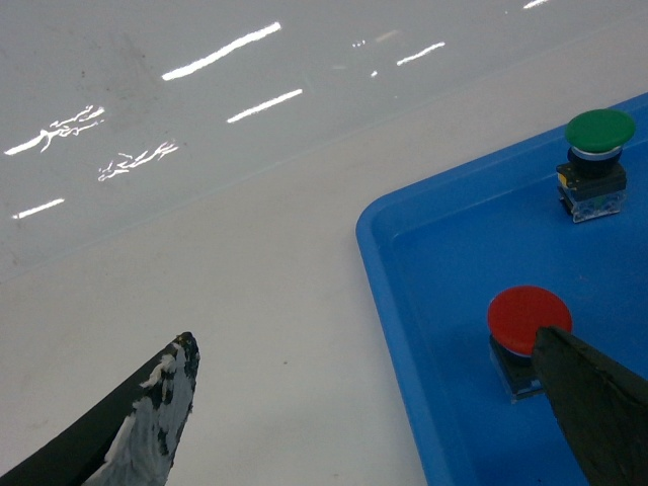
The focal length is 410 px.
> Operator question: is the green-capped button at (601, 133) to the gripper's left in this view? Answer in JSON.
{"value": false}
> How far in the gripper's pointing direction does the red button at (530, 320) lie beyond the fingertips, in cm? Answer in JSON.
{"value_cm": 7.6}
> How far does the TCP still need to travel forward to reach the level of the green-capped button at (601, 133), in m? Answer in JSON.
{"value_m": 0.179}
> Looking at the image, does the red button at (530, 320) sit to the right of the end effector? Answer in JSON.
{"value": true}
